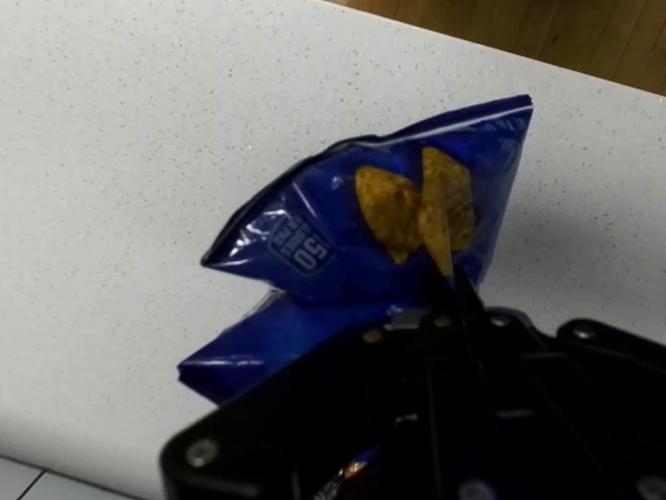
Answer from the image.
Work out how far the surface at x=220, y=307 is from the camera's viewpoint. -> 536 millimeters
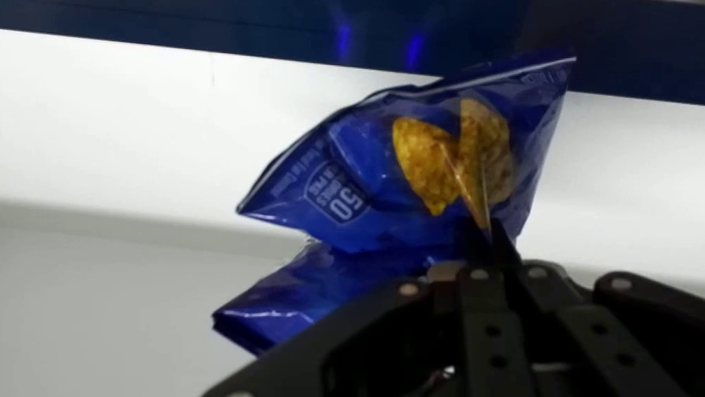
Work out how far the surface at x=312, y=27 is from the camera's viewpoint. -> 284 millimeters
